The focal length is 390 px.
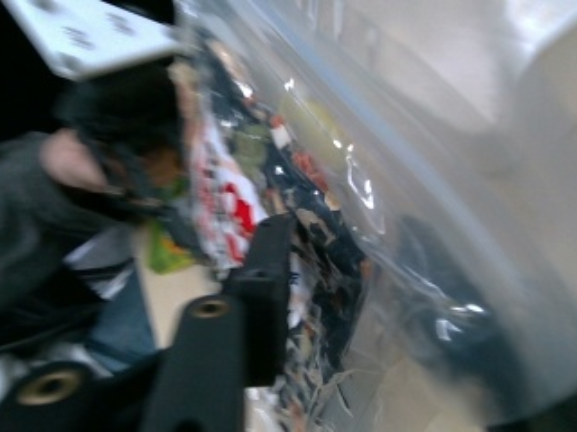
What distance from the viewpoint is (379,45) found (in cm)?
32.6

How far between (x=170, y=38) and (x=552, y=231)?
0.785 feet

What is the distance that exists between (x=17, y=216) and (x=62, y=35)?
12.47 inches

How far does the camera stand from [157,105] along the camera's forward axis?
0.250 metres

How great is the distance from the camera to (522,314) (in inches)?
7.72

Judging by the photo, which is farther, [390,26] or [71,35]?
[390,26]

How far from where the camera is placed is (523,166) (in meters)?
0.234

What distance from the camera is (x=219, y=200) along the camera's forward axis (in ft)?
0.582

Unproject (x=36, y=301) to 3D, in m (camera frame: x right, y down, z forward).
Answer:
(-0.364, 0.124, 0.581)

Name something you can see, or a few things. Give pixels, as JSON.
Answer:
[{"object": "bag", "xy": [330, 206]}]

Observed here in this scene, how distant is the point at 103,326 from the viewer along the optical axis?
50.9 cm

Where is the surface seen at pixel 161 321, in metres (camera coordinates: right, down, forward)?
(-0.106, 0.089, 0.334)

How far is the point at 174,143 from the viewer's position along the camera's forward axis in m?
0.256

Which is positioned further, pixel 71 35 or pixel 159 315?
pixel 159 315

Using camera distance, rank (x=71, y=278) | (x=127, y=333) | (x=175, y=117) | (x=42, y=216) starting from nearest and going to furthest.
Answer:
(x=175, y=117), (x=42, y=216), (x=127, y=333), (x=71, y=278)

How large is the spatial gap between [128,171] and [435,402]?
0.215 metres

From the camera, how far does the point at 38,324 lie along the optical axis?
0.521 meters

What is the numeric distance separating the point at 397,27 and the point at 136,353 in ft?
1.422
